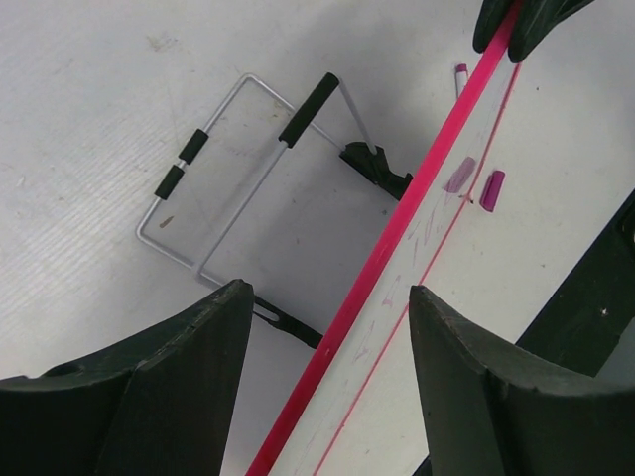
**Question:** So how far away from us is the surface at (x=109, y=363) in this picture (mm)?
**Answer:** 80 millimeters

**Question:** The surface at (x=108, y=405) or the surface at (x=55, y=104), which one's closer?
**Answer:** the surface at (x=108, y=405)

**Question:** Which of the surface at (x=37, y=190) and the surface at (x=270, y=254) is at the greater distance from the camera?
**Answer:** the surface at (x=270, y=254)

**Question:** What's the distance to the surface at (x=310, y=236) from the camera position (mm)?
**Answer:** 370 millimeters

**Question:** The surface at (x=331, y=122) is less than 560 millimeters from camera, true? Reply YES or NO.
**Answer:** YES

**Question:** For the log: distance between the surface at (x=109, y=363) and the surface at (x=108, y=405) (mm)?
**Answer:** 18 millimeters

